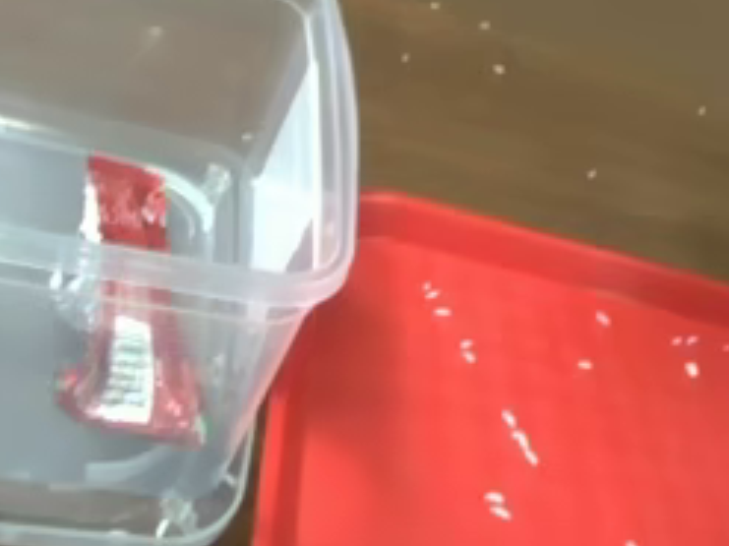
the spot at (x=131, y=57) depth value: 35.4 cm
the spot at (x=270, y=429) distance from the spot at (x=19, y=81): 16.9 cm
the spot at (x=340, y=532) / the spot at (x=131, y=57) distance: 18.6 cm
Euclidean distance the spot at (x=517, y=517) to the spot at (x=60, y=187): 20.4 cm
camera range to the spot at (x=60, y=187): 36.5 cm
